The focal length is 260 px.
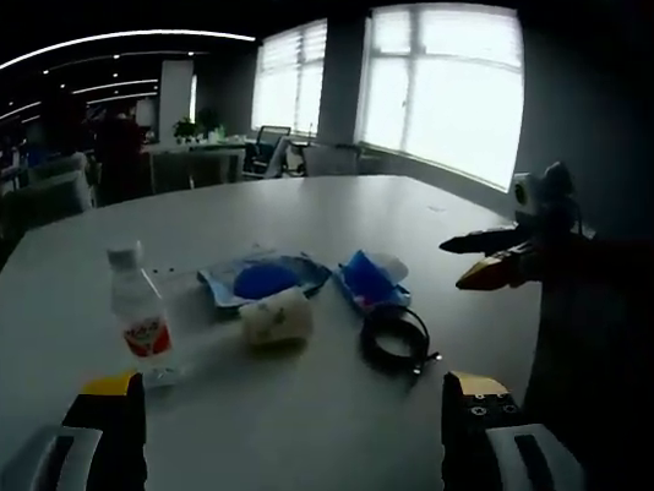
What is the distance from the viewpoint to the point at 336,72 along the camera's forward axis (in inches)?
104.70

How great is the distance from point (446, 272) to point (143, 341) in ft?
1.946

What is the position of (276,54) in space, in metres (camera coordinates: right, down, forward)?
(-0.756, -3.194, 3.444)

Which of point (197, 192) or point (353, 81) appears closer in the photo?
point (197, 192)

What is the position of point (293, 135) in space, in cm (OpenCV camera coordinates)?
(-45.6, -157.6, 348.5)

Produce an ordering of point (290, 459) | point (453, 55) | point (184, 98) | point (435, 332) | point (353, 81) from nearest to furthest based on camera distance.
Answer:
point (290, 459) → point (435, 332) → point (453, 55) → point (353, 81) → point (184, 98)

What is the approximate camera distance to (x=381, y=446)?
0.214 m

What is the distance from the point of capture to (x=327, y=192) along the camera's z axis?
100.7 cm

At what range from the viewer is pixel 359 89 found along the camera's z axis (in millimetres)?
2515

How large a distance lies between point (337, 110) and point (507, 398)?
125.93 inches

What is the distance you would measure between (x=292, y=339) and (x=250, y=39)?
5357 mm

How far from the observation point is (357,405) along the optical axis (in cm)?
26.1

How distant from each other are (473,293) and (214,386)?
0.523 m

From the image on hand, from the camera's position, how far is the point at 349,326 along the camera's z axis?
1.253ft

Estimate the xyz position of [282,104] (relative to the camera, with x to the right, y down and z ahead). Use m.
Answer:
(-0.647, -2.187, 3.592)

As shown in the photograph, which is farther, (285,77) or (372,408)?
(285,77)

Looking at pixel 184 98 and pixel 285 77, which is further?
pixel 184 98

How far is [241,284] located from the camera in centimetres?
41.3

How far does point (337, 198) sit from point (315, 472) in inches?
34.12

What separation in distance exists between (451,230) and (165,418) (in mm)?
924

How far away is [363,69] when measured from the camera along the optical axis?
7.920 ft

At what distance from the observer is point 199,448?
180 mm

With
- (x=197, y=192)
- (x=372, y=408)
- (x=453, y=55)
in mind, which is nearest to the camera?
(x=372, y=408)
